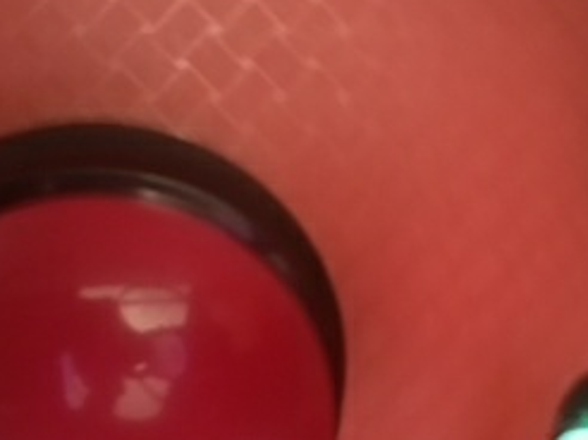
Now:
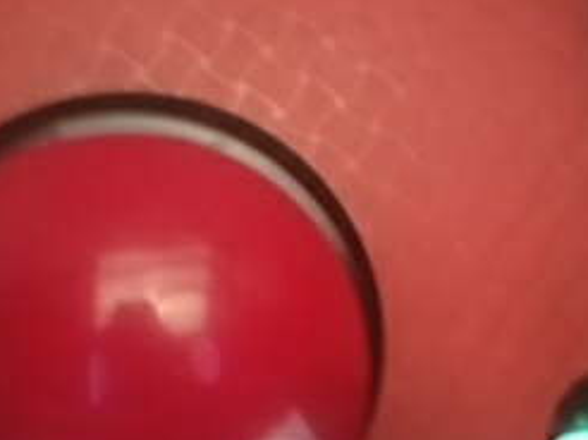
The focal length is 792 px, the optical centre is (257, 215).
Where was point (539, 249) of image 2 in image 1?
[498, 325]
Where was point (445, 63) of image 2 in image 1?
[452, 132]
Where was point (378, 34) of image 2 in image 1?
[393, 93]
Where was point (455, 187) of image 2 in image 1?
[433, 255]
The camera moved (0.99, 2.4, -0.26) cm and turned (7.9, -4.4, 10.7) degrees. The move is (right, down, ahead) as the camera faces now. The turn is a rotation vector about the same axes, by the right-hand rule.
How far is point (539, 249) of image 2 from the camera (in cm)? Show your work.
Match in image 1: (498, 325)
Lens distortion: small
Corrected for the turn = (498, 325) rotated by (-7.9, 4.4, -10.7) degrees = (601, 388)
Parallax in y = 388 - 249 = 139 px
Pixels from centre = 388 - 215 = 173 px
Depth = (focal length * move down - pixels from centre * move ahead) / parallax = (792 * 2.4 - 173 * (-0.26)) / 139 = (1900.8 - (-44.98)) / 139 = 1945.78 / 139 = 14.0 cm
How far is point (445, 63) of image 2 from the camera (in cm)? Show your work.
Match in image 1: (452, 132)
Lens distortion: small
Corrected for the turn = (452, 132) rotated by (-7.9, 4.4, -10.7) degrees = (507, 199)
Parallax in y = 199 - 63 = 136 px
Pixels from centre = 199 - 215 = -16 px
Depth = (focal length * move down - pixels from centre * move ahead) / parallax = (792 * 2.4 - (-16) * (-0.26)) / 136 = (1900.8 - 4.16) / 136 = 1896.64 / 136 = 13.9 cm
